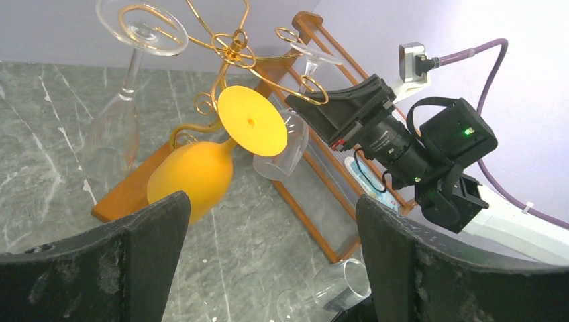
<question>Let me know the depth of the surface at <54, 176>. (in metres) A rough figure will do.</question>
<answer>About 0.45 metres.</answer>
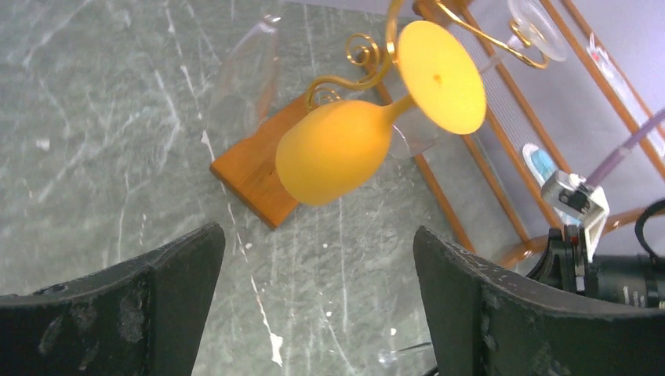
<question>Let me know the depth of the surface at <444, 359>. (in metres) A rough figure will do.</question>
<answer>About 0.11 metres.</answer>
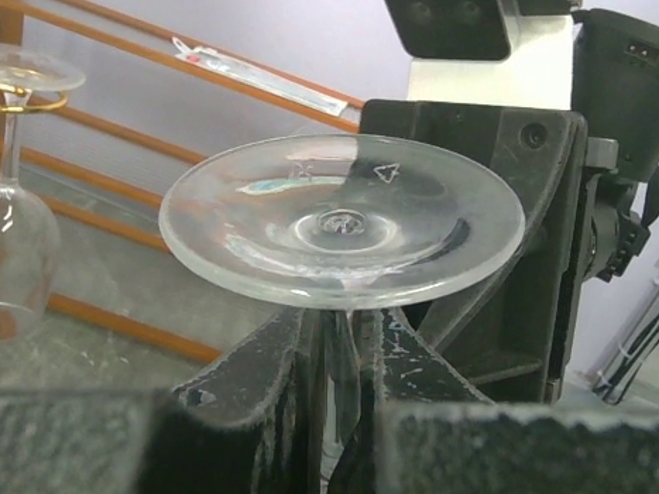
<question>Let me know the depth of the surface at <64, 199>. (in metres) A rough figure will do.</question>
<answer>About 0.84 metres.</answer>
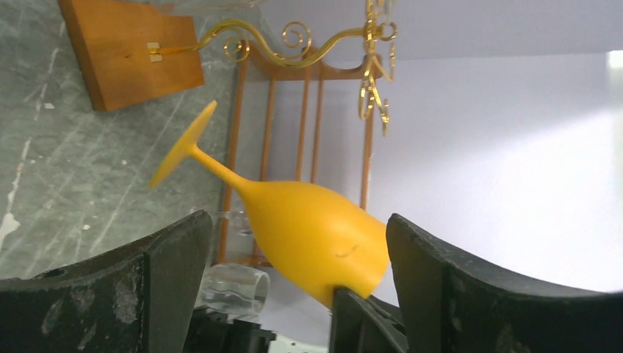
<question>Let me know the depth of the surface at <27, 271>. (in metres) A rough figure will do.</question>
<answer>About 0.32 metres.</answer>
